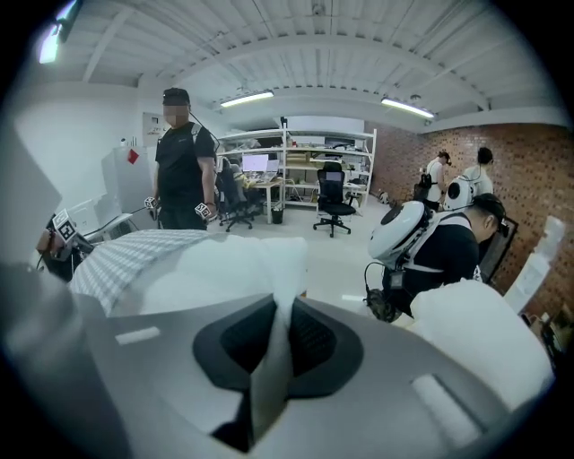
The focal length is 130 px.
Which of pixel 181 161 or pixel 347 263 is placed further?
pixel 347 263

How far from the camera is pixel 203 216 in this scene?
0.888 metres

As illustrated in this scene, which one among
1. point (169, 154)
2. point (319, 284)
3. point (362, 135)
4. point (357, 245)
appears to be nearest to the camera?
point (169, 154)

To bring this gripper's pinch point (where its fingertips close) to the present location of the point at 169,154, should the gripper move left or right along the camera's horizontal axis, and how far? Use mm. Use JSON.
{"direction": "left", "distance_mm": 903}

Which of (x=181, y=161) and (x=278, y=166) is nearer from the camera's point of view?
(x=181, y=161)

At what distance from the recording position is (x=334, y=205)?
2.294 meters

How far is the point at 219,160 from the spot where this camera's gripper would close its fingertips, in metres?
2.314

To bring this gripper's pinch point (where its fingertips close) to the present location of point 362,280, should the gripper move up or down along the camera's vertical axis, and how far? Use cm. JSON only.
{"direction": "down", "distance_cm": 66.2}

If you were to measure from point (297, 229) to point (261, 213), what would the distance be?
965 mm

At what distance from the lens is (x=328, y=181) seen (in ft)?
7.898

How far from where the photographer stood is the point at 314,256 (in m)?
1.859

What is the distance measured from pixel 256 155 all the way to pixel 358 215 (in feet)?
9.232

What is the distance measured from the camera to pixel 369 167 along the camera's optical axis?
117.21 inches

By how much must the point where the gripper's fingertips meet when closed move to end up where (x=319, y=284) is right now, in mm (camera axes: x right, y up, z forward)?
(383, -665, 1353)

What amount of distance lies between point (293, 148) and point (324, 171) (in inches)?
45.84

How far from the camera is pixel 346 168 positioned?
2985 millimetres

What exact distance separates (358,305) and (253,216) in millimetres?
2380

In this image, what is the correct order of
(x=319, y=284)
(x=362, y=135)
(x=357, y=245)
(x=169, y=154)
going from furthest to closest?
(x=362, y=135)
(x=357, y=245)
(x=319, y=284)
(x=169, y=154)

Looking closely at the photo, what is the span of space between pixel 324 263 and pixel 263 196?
1.844 metres

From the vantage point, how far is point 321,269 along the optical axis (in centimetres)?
165.4

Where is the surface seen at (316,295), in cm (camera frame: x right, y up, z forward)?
(31.2, -78.7, 133.9)

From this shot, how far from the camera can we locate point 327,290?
1395 millimetres

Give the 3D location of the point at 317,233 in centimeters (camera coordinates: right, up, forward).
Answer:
(54.7, -18.8, 236.6)

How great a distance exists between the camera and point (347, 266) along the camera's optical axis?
168.4 centimetres

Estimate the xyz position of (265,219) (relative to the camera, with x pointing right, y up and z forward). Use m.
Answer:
(-0.471, 0.082, 2.786)

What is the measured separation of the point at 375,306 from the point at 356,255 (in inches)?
36.38

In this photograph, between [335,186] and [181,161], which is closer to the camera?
[181,161]
